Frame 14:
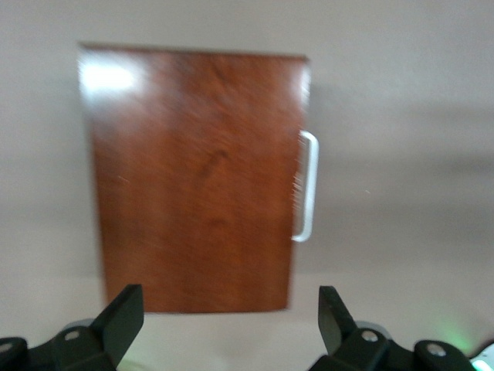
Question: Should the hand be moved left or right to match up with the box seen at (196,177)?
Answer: left

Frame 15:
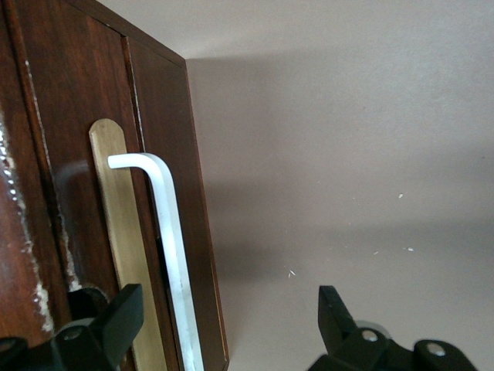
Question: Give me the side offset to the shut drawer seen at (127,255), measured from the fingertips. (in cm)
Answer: 6.2 left

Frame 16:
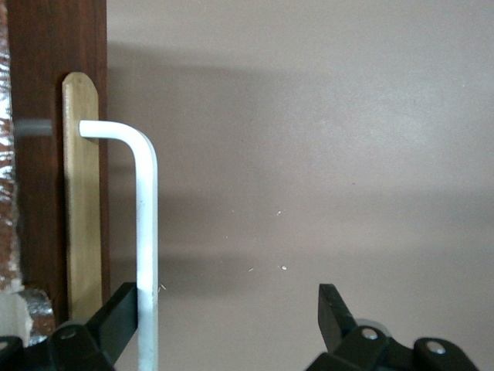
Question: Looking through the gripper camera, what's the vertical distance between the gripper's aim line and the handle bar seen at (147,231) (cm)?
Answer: 4.5 up

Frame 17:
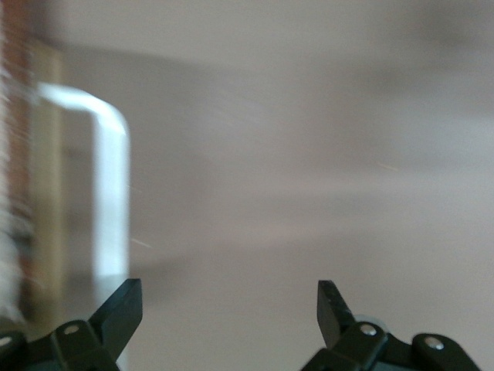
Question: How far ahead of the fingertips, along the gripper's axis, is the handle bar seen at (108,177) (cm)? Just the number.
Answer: 13.0

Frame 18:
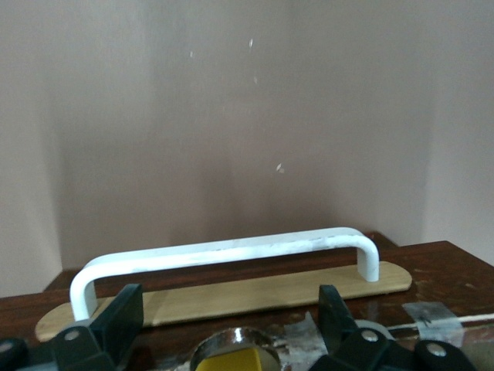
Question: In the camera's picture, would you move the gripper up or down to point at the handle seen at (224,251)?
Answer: up

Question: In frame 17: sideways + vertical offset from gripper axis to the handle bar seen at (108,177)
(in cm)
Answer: 12.6 left / 6.2 up

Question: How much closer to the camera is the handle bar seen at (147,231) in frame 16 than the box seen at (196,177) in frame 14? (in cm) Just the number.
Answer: 23.5

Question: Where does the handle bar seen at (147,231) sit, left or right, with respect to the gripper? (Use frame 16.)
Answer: left

